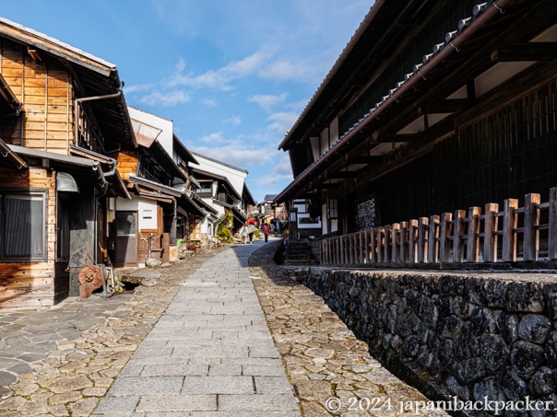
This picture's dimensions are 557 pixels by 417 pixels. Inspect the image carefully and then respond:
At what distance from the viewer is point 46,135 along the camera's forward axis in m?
11.7

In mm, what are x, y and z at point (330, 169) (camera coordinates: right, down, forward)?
(1514, -1122, 12893)

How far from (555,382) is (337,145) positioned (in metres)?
7.44

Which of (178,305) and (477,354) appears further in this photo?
(178,305)

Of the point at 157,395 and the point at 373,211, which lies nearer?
the point at 157,395

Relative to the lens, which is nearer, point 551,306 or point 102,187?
point 551,306

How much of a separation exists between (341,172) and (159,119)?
17370mm

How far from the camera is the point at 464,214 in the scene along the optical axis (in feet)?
19.2

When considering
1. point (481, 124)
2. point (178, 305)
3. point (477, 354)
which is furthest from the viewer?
point (178, 305)

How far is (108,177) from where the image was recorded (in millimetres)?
12642

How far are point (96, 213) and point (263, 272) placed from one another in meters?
5.99

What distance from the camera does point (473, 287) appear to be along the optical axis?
429 centimetres

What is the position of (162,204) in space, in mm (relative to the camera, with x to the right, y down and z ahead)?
(-5216, -166, 20239)

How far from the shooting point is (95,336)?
718 cm

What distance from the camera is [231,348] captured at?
21.2 feet

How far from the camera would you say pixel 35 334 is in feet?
24.7

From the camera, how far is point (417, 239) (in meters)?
7.39

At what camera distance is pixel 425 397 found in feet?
15.9

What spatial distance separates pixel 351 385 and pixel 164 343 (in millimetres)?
3004

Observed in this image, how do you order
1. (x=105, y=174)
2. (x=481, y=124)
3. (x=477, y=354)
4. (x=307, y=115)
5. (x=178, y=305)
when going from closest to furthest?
(x=477, y=354) → (x=481, y=124) → (x=178, y=305) → (x=105, y=174) → (x=307, y=115)

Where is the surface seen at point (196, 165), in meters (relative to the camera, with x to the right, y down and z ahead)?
(-7.82, -4.16, 42.99)

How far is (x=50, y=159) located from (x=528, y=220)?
397 inches

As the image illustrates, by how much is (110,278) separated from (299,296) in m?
5.99
